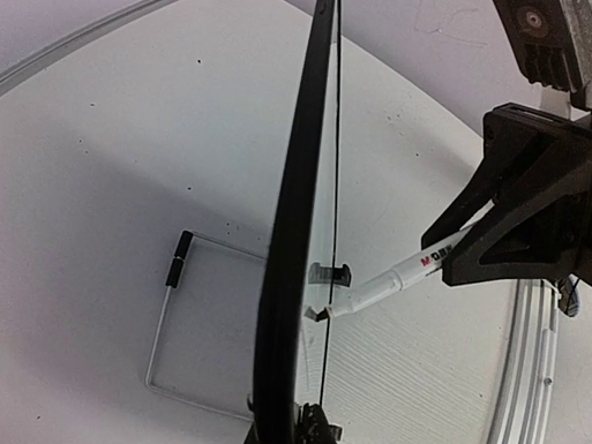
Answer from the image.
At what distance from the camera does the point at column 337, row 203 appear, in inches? approx. 18.3in
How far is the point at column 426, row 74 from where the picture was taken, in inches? approx. 27.2in
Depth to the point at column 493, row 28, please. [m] approx. 0.570m
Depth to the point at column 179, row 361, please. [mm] approx. 309mm
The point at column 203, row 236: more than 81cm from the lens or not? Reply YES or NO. NO
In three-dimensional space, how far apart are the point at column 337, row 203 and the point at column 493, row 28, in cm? approx. 44.5cm
